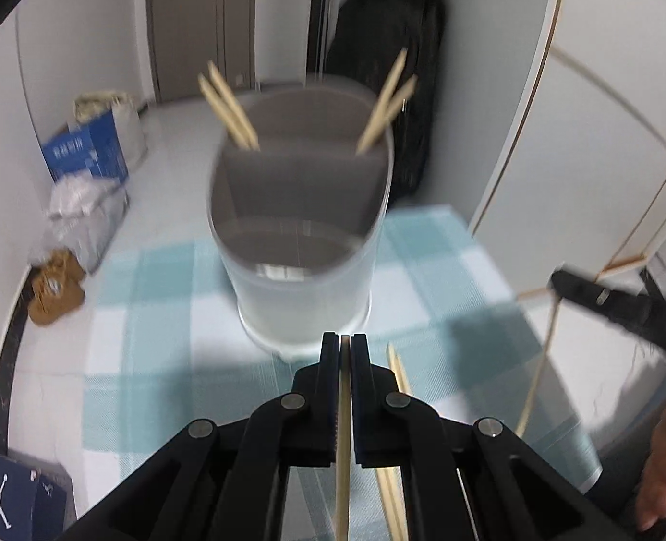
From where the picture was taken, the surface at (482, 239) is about 45.4cm away.
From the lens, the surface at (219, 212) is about 18.2cm away.
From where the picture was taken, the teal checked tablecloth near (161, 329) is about 25.3cm away.
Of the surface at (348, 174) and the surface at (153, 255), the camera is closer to the surface at (348, 174).
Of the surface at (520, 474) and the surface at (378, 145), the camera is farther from the surface at (378, 145).
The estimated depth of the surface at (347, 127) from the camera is 18.7cm.
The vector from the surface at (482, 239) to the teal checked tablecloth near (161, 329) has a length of 47.9cm.
